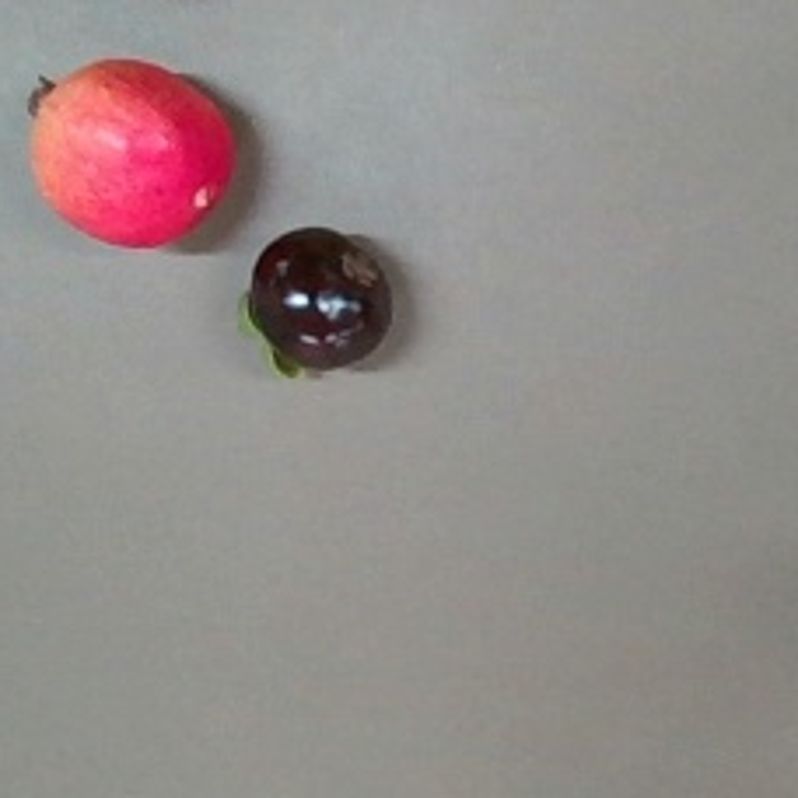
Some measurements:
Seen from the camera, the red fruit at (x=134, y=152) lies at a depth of 54 cm.
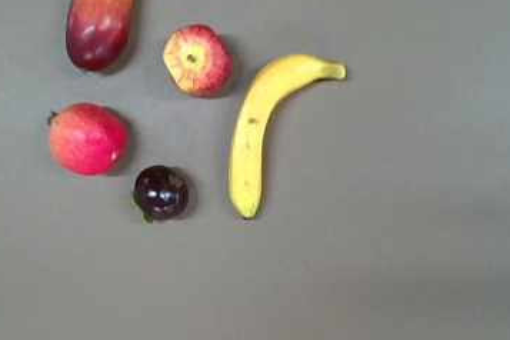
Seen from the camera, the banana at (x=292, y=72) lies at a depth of 57 cm.
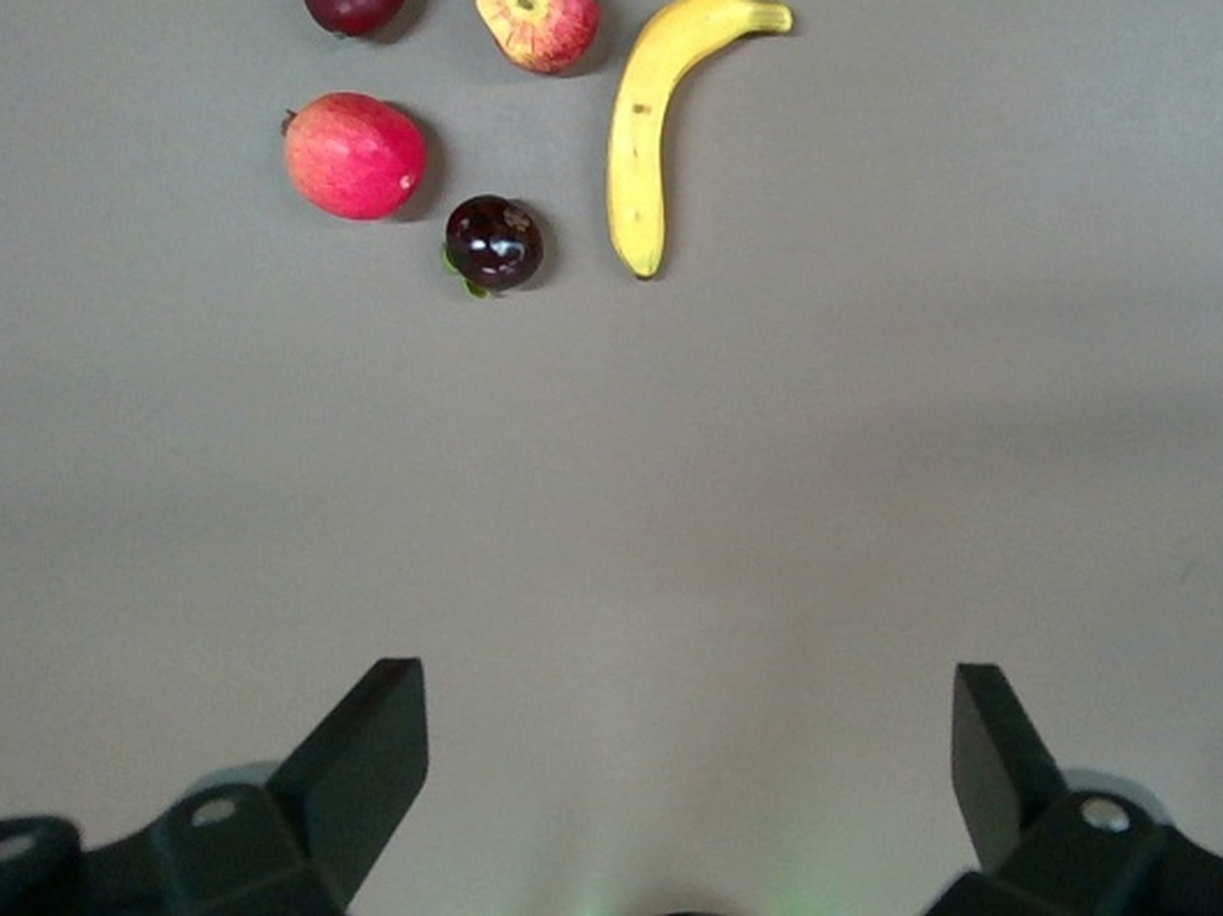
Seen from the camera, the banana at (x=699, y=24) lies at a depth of 55 cm.
